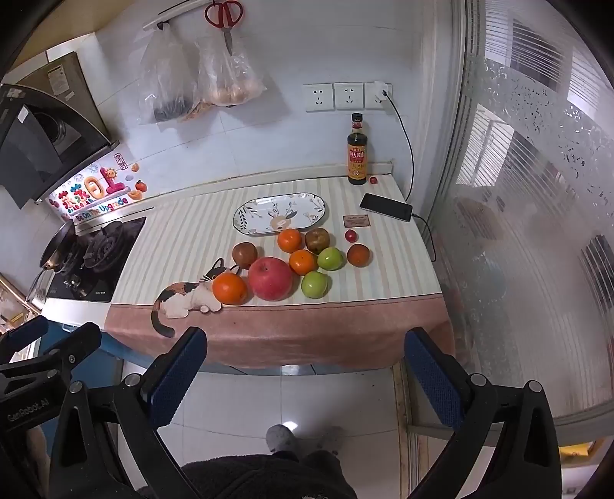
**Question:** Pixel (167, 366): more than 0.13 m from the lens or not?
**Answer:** No.

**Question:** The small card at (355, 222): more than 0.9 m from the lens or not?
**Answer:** No.

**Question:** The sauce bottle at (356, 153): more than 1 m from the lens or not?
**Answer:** No.

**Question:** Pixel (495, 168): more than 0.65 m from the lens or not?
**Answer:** No.

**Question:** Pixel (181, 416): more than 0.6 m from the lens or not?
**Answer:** Yes.

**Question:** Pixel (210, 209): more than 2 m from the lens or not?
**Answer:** No.

